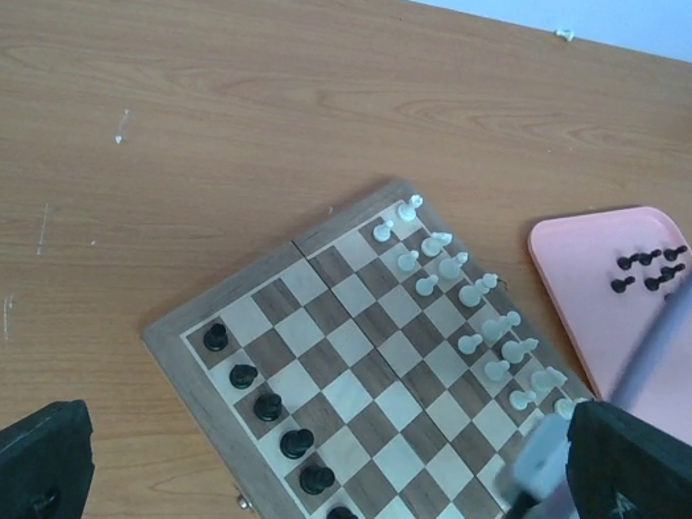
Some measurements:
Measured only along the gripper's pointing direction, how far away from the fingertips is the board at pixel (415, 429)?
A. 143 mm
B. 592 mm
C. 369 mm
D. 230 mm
D
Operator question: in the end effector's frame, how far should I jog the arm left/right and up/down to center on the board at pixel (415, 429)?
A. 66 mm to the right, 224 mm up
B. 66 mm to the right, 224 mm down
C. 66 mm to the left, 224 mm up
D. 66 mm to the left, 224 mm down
B
